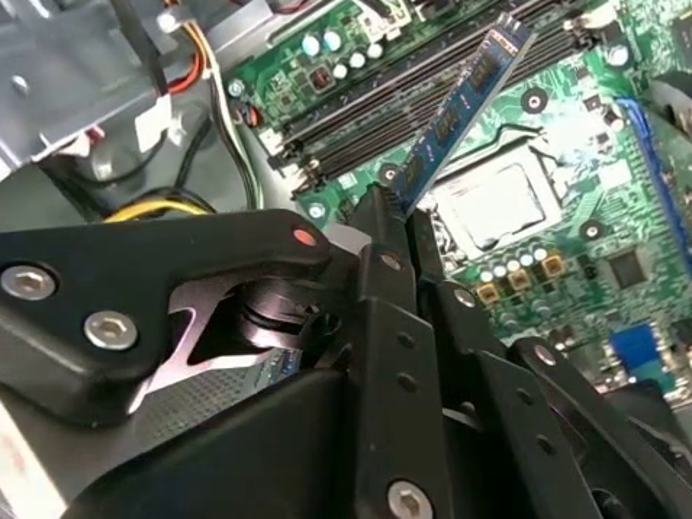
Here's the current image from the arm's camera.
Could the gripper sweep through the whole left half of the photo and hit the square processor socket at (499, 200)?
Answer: No
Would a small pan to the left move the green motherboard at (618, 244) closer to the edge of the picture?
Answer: Yes
